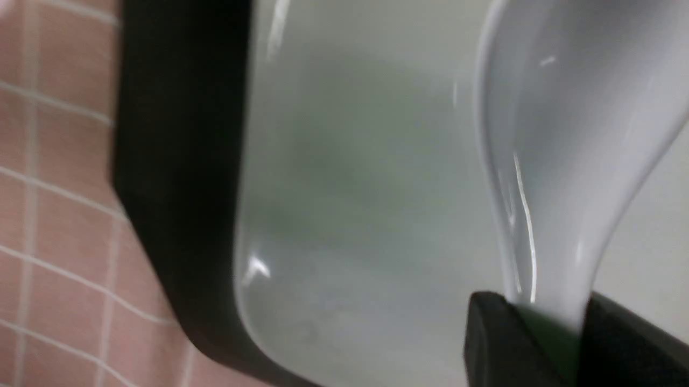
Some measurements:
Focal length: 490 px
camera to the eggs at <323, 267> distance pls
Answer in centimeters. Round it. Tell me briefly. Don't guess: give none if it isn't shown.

none

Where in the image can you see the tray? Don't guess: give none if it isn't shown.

<177, 161>

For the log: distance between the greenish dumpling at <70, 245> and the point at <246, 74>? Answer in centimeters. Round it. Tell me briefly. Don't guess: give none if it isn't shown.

none

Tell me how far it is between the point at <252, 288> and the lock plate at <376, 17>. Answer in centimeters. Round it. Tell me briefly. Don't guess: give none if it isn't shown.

none

